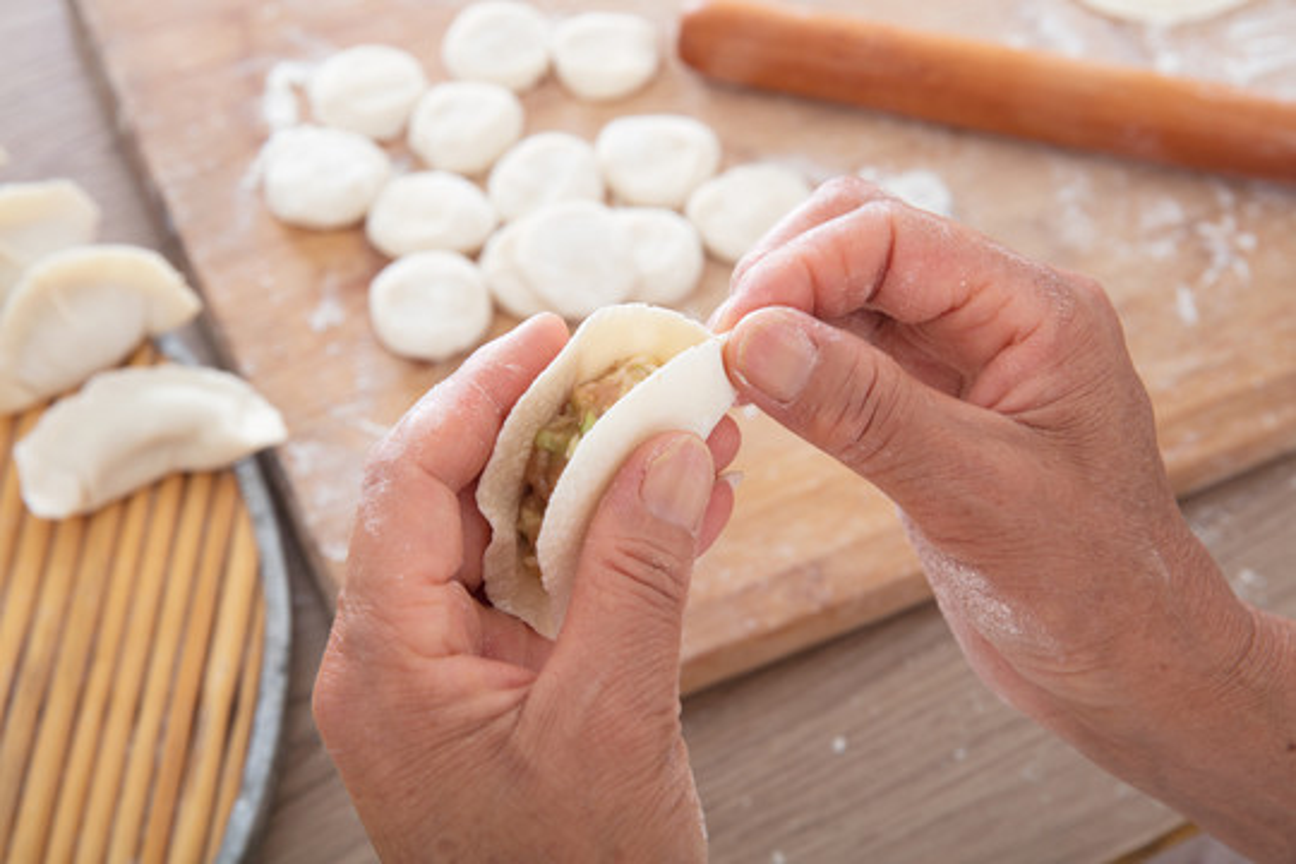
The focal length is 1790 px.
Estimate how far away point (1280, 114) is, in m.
0.556
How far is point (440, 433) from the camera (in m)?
0.369
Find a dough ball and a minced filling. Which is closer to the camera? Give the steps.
Dough ball: pixel (430, 214), depth ≈ 54.9 cm
Minced filling: pixel (565, 445), depth ≈ 38.6 cm
Depths: 38.6 < 54.9
Closer: minced filling
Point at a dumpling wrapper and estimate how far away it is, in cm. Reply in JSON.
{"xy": [598, 450], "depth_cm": 36.0}
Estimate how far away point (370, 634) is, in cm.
34.7
